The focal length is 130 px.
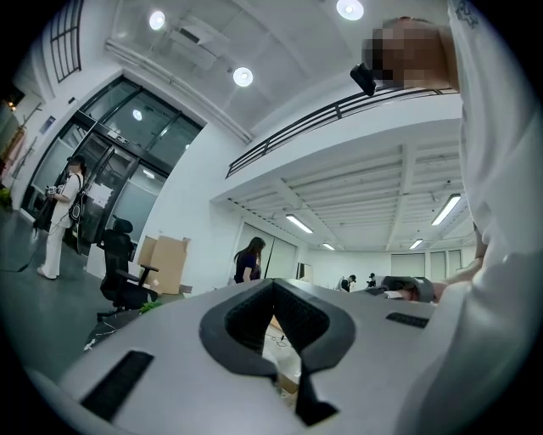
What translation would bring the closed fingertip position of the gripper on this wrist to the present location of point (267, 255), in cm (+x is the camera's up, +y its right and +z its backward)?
(-144.1, -18.1, -477.8)

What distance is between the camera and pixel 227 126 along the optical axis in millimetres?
3444

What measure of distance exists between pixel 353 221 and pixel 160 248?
181.08 inches

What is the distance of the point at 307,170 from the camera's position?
189.2cm

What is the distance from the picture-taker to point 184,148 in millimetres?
2970

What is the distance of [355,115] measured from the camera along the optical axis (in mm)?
1089

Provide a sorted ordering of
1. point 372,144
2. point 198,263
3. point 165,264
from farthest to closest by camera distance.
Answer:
point 198,263
point 165,264
point 372,144

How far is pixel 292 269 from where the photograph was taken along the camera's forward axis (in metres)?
5.923

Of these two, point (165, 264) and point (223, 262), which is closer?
point (165, 264)

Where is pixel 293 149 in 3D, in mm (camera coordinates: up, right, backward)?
(895, 280, -1580)

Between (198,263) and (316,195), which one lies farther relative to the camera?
(198,263)

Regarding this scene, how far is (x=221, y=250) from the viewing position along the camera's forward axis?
3312 millimetres

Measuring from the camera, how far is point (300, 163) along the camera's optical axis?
1.504 m

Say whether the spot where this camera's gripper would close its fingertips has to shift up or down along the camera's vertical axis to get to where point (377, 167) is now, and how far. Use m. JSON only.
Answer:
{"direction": "up", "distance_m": 0.744}

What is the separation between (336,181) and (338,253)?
504.7 centimetres

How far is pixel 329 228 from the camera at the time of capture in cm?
383.1

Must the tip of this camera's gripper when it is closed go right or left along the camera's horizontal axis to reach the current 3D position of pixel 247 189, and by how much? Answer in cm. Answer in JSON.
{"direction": "left", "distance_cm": 46.9}

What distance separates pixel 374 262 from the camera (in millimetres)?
4642

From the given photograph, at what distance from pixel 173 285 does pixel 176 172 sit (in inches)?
102.04

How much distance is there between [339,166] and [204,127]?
4095 millimetres

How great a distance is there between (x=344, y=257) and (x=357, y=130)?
19.454 feet

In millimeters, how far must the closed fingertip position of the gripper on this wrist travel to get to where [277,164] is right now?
1759

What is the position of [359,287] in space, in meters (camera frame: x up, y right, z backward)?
(-3.120, 3.855, -4.610)

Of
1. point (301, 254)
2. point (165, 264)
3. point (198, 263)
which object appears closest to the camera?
point (165, 264)

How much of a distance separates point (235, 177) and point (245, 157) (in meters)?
1.011

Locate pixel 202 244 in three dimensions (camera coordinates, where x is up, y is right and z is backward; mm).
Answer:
(-681, -1747, -2948)
